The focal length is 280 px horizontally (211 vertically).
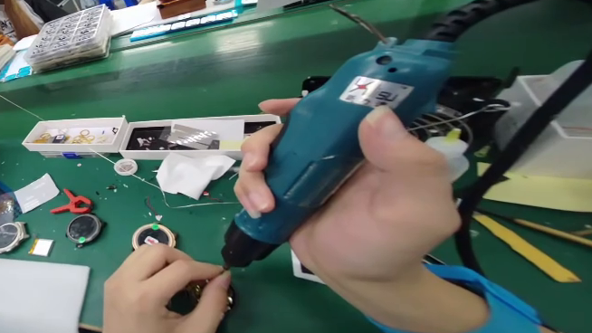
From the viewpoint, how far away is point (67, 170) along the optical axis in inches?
13.94

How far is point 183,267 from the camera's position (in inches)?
9.41

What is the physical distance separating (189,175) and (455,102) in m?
0.236

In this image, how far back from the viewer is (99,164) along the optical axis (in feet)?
1.215

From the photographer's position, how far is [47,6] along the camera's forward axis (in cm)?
75.2

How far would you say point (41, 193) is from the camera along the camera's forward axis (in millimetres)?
320

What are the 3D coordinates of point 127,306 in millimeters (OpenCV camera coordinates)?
(-105, 142, 207)

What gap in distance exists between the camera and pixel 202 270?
9.88 inches

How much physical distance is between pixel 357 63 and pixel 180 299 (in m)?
0.273

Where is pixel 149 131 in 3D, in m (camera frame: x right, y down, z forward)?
(-0.184, -0.062, 0.415)

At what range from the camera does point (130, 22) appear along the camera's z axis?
2.329 ft

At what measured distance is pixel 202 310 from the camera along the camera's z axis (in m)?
0.240

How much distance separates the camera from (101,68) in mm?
607

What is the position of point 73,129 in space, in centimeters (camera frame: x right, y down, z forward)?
(-31.5, -6.9, 38.4)
